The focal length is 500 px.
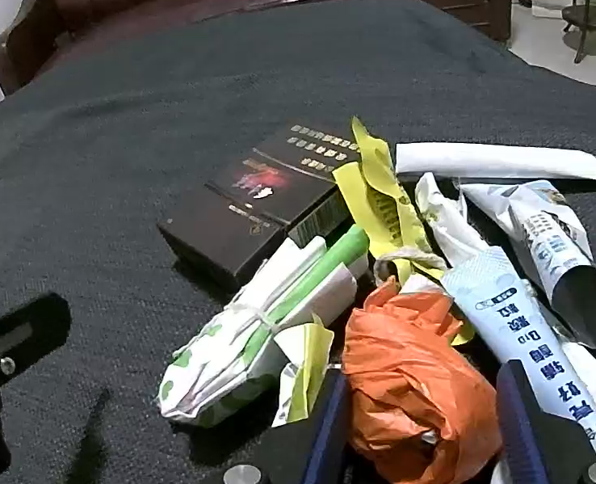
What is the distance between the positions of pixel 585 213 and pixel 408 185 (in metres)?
0.075

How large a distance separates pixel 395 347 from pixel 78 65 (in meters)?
0.592

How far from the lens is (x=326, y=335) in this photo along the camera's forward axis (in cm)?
14.1

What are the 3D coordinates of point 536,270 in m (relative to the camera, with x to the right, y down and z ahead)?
(0.071, 0.008, 0.137)

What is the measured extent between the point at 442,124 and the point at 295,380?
166mm

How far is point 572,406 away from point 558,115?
180 mm

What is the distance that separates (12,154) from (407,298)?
14.75 inches

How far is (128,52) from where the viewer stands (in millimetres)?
522

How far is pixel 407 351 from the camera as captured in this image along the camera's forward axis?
0.372ft

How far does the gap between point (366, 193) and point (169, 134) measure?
170 mm

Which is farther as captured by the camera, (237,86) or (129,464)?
(237,86)

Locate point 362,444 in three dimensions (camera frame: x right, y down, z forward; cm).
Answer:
(1.4, 4.8, 11.1)

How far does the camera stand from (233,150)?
269 millimetres

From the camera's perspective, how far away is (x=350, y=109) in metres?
0.271

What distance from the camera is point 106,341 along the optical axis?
192 mm

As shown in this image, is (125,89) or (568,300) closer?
(568,300)

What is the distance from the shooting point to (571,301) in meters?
0.122

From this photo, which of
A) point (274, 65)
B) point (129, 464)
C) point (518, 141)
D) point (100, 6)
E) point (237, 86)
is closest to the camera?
point (129, 464)

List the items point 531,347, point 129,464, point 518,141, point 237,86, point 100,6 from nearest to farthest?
point 531,347, point 129,464, point 518,141, point 237,86, point 100,6

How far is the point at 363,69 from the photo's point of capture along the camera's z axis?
0.361m

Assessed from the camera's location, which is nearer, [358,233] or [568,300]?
[568,300]

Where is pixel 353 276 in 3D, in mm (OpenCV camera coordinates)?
(18, 11, 160)

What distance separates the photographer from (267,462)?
8.3 centimetres
